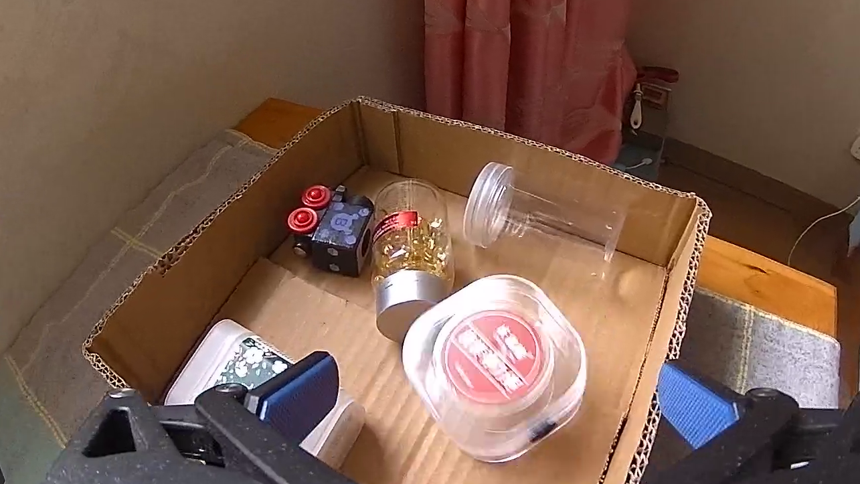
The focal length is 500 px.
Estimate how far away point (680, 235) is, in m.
0.303
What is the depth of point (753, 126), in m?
1.149
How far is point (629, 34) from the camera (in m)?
1.143
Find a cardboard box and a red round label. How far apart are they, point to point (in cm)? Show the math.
Cardboard box: at (235, 266), depth ≈ 28.0 cm
Red round label: at (492, 354), depth ≈ 22.1 cm
Offset in the image plane ≈ 16.4 cm
Depth offset = 28.0 − 22.1 = 5.9 cm
Total distance = √(offset in the image plane² + depth offset²) = √(16.4² + 5.9²) = 17.4 cm
